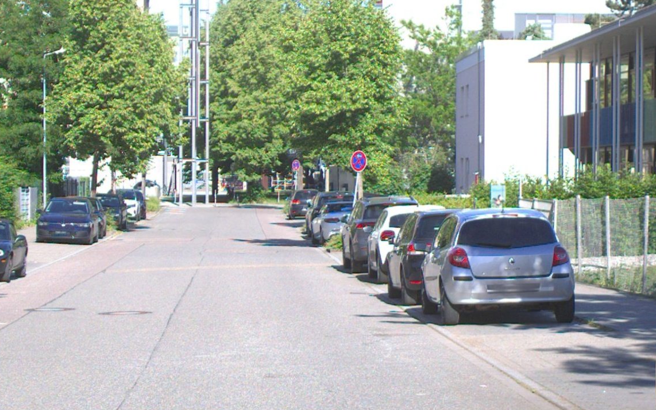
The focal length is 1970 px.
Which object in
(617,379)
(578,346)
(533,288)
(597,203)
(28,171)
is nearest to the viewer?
(617,379)

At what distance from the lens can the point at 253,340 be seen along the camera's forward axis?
897 inches

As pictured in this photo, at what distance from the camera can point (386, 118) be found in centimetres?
5714

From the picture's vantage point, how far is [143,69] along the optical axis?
72.3 metres

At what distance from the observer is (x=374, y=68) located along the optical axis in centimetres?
5727

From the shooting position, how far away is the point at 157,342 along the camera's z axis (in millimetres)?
22615

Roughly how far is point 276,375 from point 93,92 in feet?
178

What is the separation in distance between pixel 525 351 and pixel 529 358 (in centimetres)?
76

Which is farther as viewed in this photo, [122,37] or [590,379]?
[122,37]

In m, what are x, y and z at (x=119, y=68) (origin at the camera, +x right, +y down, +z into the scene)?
(-7.69, -4.98, 72.46)

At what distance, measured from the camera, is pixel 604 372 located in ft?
59.9

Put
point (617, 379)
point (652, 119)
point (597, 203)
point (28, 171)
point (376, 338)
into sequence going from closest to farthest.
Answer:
point (617, 379), point (376, 338), point (597, 203), point (652, 119), point (28, 171)

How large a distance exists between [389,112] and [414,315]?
99.5ft

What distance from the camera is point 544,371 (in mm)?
18599

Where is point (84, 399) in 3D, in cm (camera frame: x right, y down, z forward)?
(-199, 158, 1601)

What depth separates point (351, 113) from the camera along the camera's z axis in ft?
187

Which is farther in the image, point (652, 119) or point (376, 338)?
point (652, 119)

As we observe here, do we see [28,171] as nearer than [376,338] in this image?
No

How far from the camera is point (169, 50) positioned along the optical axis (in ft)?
241

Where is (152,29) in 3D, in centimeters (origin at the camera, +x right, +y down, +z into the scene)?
(-655, -649, 7333)

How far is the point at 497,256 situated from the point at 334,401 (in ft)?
30.4

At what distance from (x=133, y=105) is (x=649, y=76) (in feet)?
65.1

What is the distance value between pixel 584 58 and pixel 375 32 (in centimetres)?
2291
